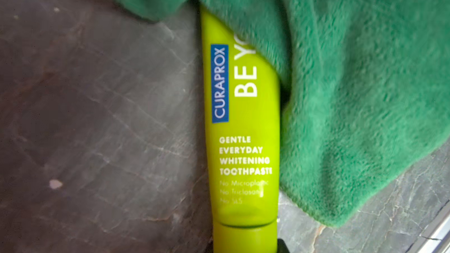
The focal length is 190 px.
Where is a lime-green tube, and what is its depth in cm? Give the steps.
Position in the image: (242, 101)
Edge pixels: (206, 147), (279, 145)
Size in pixels = sqrt((279 - 206)^2 + (147 - 145)^2) = 73 px
Real size ≈ 3.2 cm
Distance from the camera = focal length * real size / size in pixels = 190 * 3.2 / 73 = 8.3 cm
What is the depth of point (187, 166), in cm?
9.6
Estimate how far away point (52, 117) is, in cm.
8.3
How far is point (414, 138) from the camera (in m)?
0.092
